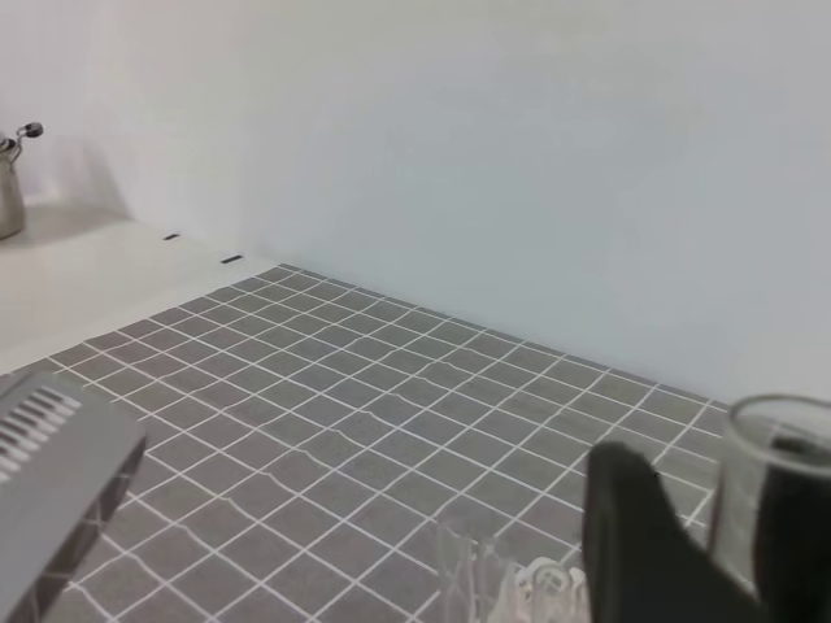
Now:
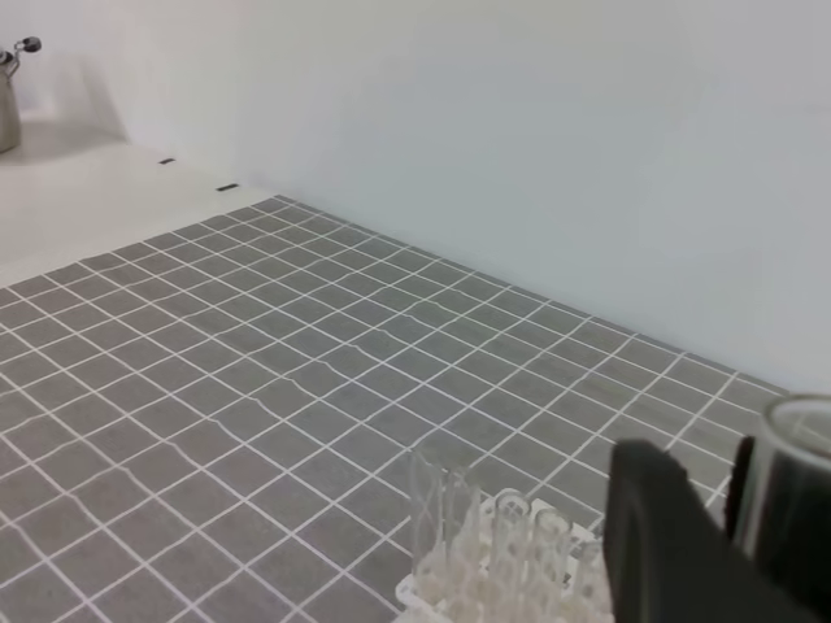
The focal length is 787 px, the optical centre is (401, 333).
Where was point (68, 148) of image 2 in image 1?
[72, 230]
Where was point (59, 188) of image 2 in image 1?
[63, 270]
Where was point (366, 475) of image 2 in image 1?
[388, 549]
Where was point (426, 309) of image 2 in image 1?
[439, 370]
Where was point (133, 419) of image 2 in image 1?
[142, 502]
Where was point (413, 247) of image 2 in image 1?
[421, 307]
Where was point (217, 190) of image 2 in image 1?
[221, 262]
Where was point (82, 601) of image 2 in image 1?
out of view
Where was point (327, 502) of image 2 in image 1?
[349, 582]
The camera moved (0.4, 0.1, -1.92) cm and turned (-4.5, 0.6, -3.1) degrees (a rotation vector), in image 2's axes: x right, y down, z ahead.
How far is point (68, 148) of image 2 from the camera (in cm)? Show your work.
Match in image 1: (72, 230)
Lens distortion: small
With the camera's turn undone = (72, 230) rotated by (4.5, -0.6, 3.1) degrees = (65, 147)
Disparity in x = 65 − 68 = -3 px, too small to triangulate
Depth by eye ≈ 121.7 cm
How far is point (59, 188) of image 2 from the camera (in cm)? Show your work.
Match in image 1: (63, 270)
Lens distortion: small
With the camera's turn undone = (63, 270) rotated by (4.5, -0.6, 3.1) degrees = (55, 188)
Disparity in x = 55 − 59 = -4 px, too small to triangulate
Depth by eye ≈ 106.9 cm
